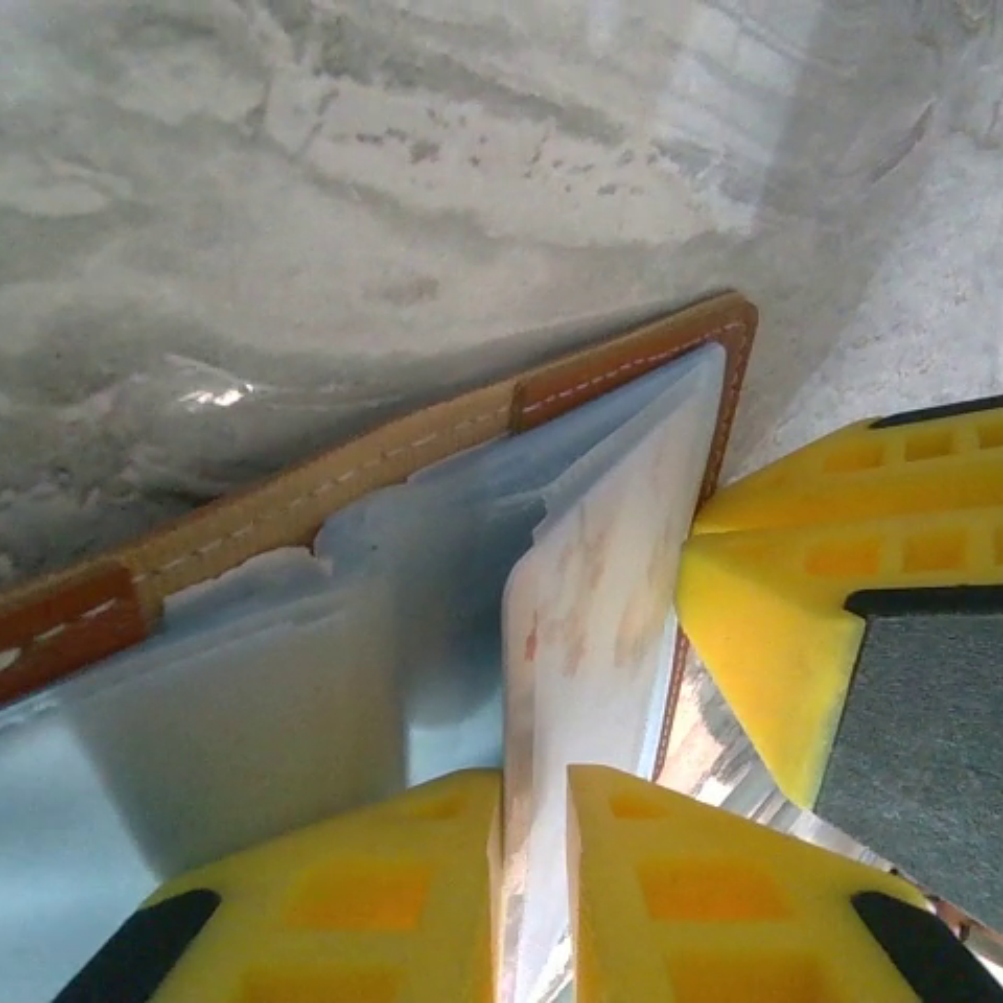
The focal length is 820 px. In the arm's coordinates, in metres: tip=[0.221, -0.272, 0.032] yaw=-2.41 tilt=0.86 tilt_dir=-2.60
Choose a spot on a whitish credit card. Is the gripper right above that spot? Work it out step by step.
Whitish credit card: at (609, 567)
Where the gripper would land: (476, 766)
Error right in the picture ~ 0.025 m
Error up in the picture ~ 0.015 m
Picture right, in the arm's axes = (cos(yaw), sin(yaw)) = (cos(-2.41), sin(-2.41)) = (-0.744, -0.668)
Picture up, in the arm's axes = (-sin(yaw), cos(yaw)) = (0.668, -0.744)
Move = error right * picture right + error up * picture up = 0.025 * (-0.744, -0.668) + 0.015 * (0.668, -0.744) = (-0.009, -0.028) m
Target = tip + move = (0.221, -0.272) + (-0.009, -0.028) = (0.212, -0.300) m
Length of the move = sqrt((-0.009)**2 + (-0.028)**2) = 0.029 m
Lined up (within 0.02 m)? 0.029 >= 0.02, so no
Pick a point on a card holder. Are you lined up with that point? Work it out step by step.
Card holder: at (370, 471)
Where the gripper would land: (476, 766)
Error right in the picture ~ -0.004 m
Error up in the picture ~ 0.041 m
Picture right, in the arm's axes = (cos(yaw), sin(yaw)) = (cos(-2.41), sin(-2.41)) = (-0.744, -0.668)
Picture up, in the arm's axes = (-sin(yaw), cos(yaw)) = (0.668, -0.744)
Move = error right * picture right + error up * picture up = -0.004 * (-0.744, -0.668) + 0.041 * (0.668, -0.744) = (0.030, -0.028) m
Target = tip + move = (0.221, -0.272) + (0.030, -0.028) = (0.251, -0.300) m
Length of the move = sqrt(0.030**2 + (-0.028)**2) = 0.041 m
Lined up (within 0.02 m)? 0.041 >= 0.02, so no
